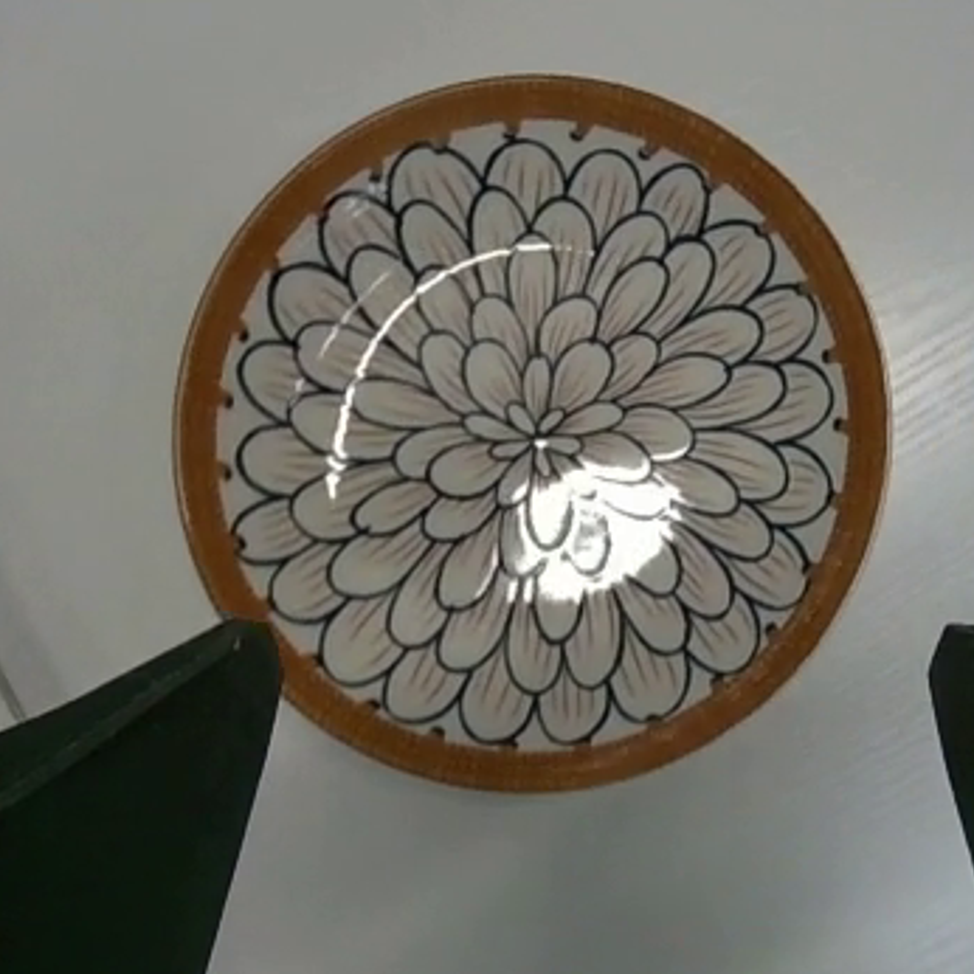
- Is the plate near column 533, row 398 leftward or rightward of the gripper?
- left
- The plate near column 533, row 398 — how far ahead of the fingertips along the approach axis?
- 0.166m
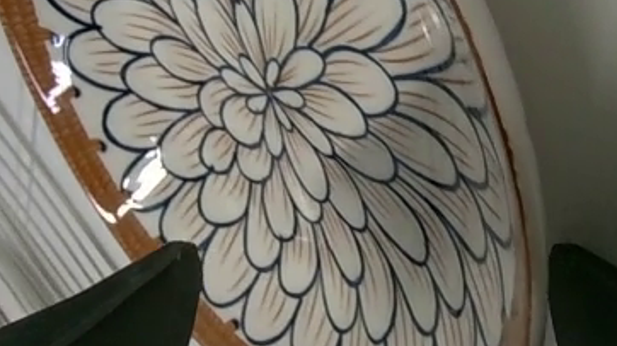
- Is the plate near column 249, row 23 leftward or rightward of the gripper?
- left
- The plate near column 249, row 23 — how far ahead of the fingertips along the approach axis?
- 0.065m
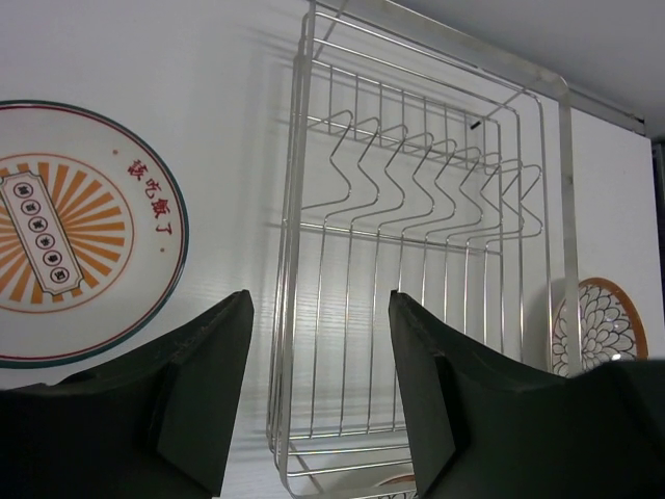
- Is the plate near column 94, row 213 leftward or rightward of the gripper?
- left
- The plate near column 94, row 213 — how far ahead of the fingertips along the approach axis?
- 0.153m
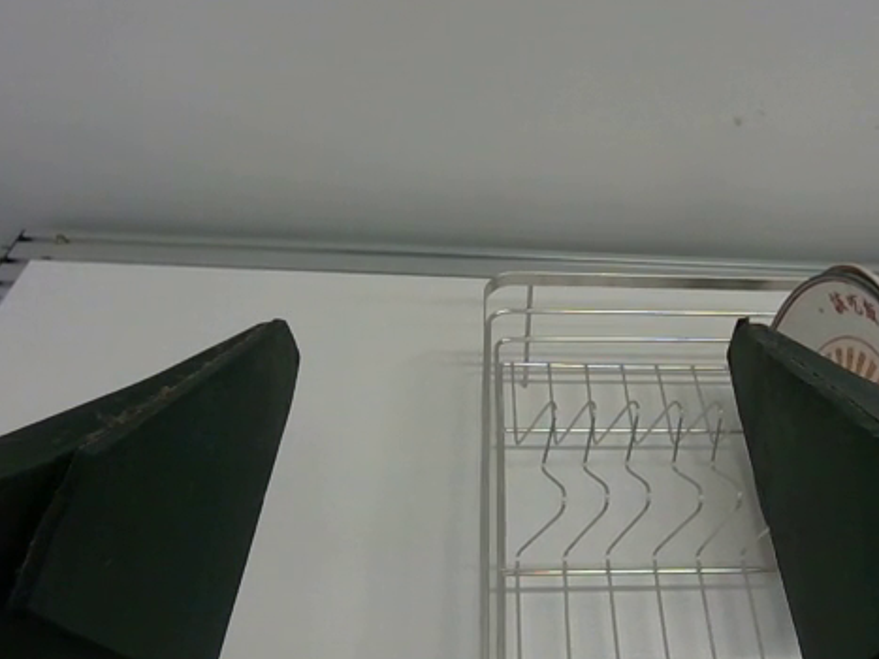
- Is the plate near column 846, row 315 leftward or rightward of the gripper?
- right
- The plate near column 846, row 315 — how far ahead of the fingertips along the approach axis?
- 0.189m
